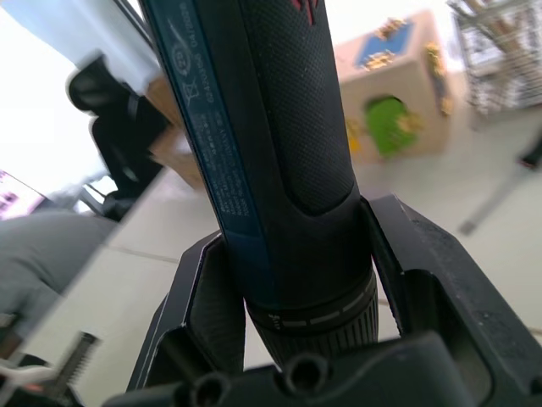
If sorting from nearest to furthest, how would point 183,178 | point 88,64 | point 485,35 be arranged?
1. point 485,35
2. point 183,178
3. point 88,64

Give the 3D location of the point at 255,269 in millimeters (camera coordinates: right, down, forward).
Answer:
(-4, 15, 75)

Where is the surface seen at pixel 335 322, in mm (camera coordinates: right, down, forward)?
(15, 29, 80)

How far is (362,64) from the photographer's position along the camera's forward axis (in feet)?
1.215

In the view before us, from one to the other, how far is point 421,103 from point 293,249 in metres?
0.328

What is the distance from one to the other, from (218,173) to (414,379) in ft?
0.153

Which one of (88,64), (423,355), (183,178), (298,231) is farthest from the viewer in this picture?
(88,64)

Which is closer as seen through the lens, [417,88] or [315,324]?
[315,324]

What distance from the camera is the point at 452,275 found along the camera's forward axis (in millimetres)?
57

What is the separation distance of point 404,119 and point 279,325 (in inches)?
13.10

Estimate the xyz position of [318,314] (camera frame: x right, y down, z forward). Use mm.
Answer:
(10, 27, 78)

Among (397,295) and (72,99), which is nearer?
(397,295)

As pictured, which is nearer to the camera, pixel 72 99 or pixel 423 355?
pixel 423 355

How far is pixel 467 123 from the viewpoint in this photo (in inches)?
15.18

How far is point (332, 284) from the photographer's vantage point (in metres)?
0.076

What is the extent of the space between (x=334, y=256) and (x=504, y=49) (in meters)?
0.350

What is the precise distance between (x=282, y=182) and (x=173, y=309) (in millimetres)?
33

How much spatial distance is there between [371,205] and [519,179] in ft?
1.034

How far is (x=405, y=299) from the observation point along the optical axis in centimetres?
6.1

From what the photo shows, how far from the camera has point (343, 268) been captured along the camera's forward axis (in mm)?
76

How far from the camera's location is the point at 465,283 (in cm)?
5.6

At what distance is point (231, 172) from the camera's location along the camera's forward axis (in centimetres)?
6.4

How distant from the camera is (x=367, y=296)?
83 mm
